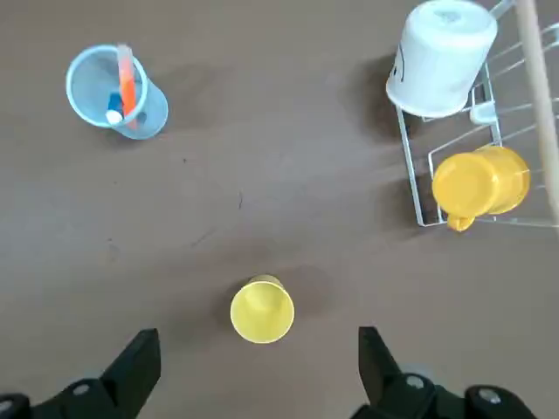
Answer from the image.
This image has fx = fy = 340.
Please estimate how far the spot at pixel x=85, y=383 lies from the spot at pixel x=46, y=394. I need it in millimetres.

around 530 mm

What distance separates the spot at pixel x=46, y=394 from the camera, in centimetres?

around 48.9 cm

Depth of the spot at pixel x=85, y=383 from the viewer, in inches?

around 3.8 in

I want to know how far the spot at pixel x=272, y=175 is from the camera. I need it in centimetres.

around 47.9 cm

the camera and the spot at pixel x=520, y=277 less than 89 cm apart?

yep

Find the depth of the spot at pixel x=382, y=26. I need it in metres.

around 0.472 m

